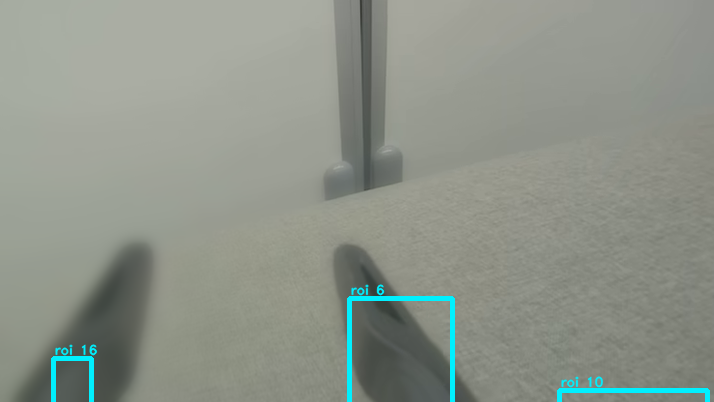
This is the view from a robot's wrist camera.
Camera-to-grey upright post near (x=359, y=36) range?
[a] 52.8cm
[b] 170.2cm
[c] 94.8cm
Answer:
a
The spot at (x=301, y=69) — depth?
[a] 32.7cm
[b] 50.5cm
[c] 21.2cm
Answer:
b
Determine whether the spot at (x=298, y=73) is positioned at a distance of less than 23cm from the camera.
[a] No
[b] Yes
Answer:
a
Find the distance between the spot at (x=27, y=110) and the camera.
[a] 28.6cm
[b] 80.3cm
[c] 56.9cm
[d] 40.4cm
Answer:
d
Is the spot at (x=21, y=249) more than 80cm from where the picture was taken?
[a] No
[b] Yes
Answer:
a
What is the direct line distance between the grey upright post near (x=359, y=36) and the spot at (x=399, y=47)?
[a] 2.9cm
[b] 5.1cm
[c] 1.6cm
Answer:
b
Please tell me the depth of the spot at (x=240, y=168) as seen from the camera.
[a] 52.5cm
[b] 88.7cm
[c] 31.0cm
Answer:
a
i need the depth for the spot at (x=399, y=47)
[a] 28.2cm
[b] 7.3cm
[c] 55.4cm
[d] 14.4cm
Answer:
c
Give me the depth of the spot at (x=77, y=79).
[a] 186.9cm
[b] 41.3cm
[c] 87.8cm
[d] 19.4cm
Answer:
b
